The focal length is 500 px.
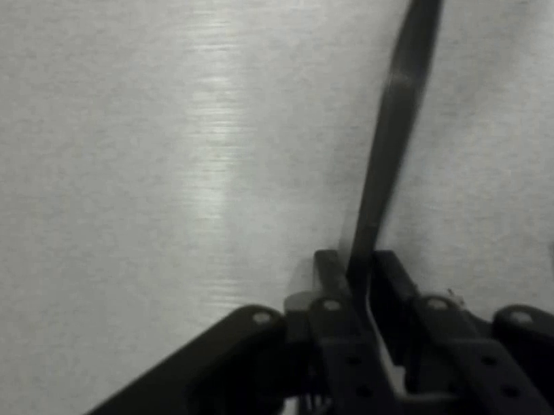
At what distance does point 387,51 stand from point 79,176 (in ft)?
0.399

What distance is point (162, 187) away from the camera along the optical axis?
0.186 metres

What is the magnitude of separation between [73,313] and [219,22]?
0.412 feet

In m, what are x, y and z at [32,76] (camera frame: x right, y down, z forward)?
(-0.093, -0.050, 0.188)

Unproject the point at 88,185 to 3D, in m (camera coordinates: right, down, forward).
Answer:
(-0.073, -0.009, 0.190)

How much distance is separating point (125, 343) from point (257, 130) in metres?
0.099

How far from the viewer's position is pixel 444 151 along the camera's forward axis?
0.170 metres

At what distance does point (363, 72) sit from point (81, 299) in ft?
0.451

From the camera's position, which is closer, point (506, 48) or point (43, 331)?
point (506, 48)

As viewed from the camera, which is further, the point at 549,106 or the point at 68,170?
the point at 68,170

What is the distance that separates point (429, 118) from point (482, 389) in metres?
0.102

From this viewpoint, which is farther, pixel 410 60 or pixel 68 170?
pixel 68 170

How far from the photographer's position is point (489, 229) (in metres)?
0.171

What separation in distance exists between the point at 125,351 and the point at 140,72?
0.355 feet

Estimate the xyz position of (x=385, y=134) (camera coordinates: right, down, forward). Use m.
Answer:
(0.036, -0.025, 0.170)

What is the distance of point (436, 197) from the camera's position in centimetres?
17.2

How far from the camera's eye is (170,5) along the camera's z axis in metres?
0.178

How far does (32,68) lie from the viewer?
0.616ft

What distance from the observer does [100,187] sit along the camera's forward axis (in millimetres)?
189

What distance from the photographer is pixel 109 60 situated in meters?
0.183

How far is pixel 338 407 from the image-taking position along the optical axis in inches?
3.29
